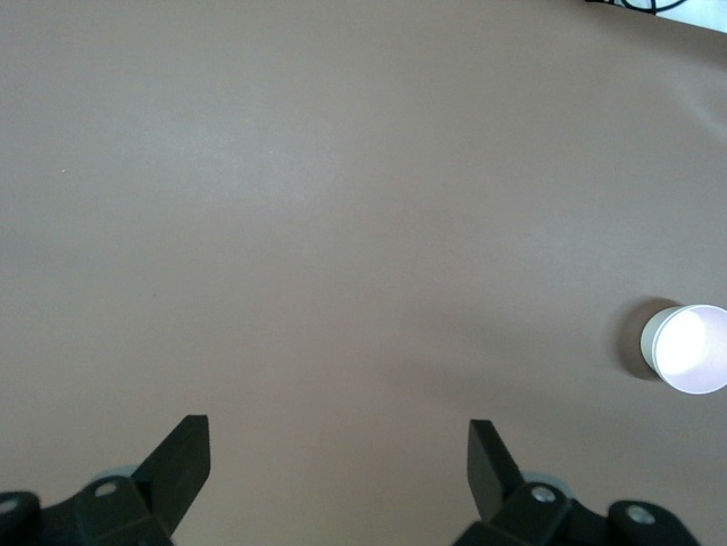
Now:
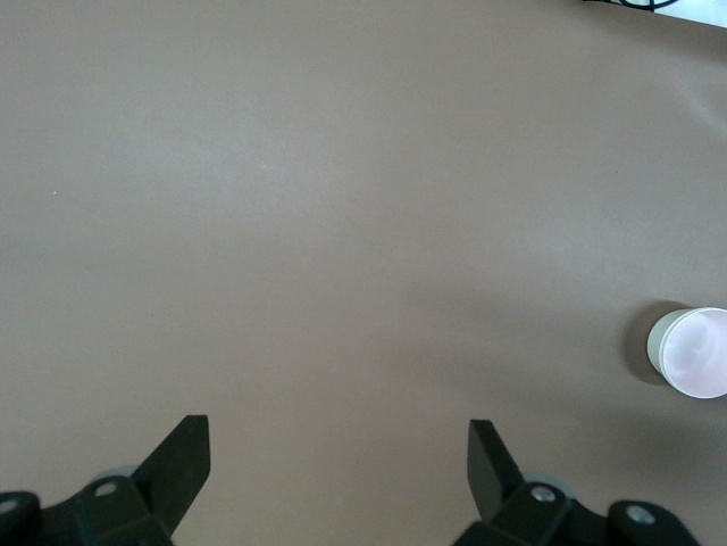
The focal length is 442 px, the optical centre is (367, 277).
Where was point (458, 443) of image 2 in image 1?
[452, 432]
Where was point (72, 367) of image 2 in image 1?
[72, 344]
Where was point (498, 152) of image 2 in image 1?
[500, 147]
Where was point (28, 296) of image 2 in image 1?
[33, 272]
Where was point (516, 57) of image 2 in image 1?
[520, 54]
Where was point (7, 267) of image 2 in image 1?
[13, 243]
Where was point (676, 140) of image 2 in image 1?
[674, 141]
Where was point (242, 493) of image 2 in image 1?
[236, 475]
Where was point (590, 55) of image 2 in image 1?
[592, 54]
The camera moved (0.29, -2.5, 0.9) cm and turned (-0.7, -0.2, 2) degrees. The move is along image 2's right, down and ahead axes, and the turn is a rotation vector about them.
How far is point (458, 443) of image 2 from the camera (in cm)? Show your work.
Same point in image 1: (452, 432)
Lens distortion: small
Corrected for the turn = (452, 432) rotated by (0.7, 0.2, -2) degrees = (458, 423)
Parallax in y = 423 - 443 = -20 px
Pixels from centre = 423 - 277 = 146 px
Depth = (focal length * move down - pixels from centre * move ahead) / parallax = (442 * (-2.5) - 146 * 0.9) / (-20) = (-1105 - 131.4) / (-20) = -1236.4 / (-20) = 61.8 cm
